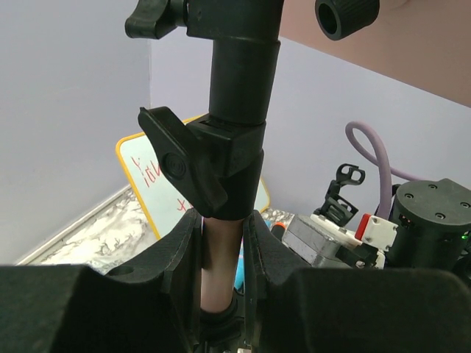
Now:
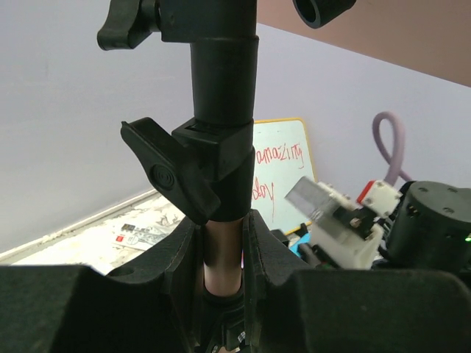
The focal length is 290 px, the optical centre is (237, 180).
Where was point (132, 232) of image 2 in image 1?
hidden
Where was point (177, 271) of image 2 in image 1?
on the gripper
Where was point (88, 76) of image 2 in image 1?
out of view
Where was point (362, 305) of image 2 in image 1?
on the gripper
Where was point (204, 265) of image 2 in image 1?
moved
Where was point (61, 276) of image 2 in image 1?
on the gripper
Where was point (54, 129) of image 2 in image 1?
out of view
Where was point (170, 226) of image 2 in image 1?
[112, 253]
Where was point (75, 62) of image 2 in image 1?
out of view
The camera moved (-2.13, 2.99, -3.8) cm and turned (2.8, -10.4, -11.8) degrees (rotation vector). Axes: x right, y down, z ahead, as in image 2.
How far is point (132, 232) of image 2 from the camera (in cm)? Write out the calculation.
Same point in image 1: hidden, so can't triangulate
Estimated depth ≈ 61.8 cm
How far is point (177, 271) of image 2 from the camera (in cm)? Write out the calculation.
Same point in image 1: it moves with the camera, so can't triangulate
Estimated depth ≈ 7.8 cm
